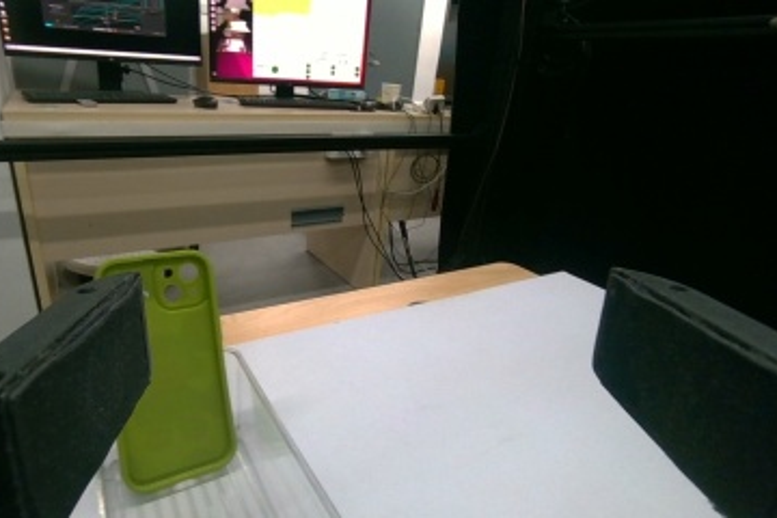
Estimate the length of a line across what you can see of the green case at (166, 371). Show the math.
Actual span ~ 15.3 cm
Opposite edges: (151, 256), (181, 480)
Span in the image = sqrt((181 - 151)**2 + (480 - 256)**2) = 226 px
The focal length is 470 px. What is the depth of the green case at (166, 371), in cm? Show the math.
Distance from the camera = focal length * actual span / span in the image = 470 * 15.3 / 226 = 31.8 cm
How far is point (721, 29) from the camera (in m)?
1.02
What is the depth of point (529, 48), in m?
1.40
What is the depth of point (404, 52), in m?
3.61
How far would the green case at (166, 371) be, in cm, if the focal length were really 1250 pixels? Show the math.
Distance from the camera = focal length * actual span / span in the image = 1250 * 15.3 / 226 = 84.6 cm
